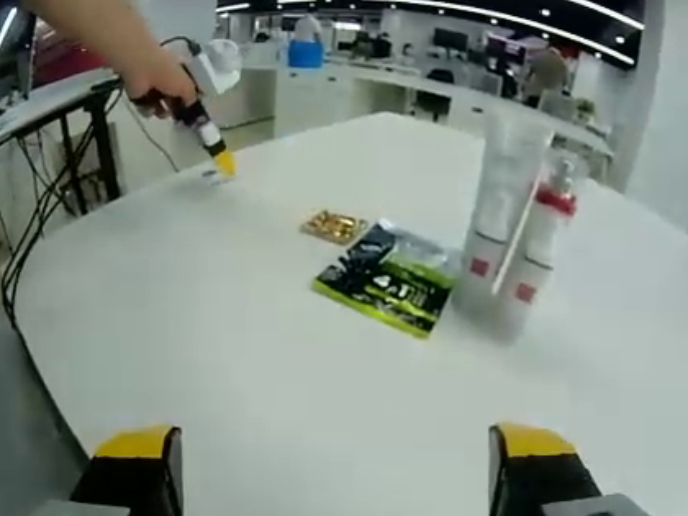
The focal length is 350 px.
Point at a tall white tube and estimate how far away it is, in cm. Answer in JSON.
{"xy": [508, 187], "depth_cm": 25.2}
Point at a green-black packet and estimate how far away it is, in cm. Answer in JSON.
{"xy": [384, 282], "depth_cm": 34.2}
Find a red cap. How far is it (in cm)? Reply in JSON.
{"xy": [557, 199], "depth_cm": 23.5}
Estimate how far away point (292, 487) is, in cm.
18.3
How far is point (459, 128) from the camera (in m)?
2.113
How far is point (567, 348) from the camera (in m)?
0.285
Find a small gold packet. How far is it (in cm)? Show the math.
Position in the image: (333, 226)
Edge pixels: (306, 220), (359, 233)
Span in pixels = √((359 − 306)² + (233 − 220)²) = 55 px
Actual span ≈ 6.8 cm
Depth = focal length × actual span / span in pixels = 350 × 6.8 / 55 = 43.3 cm
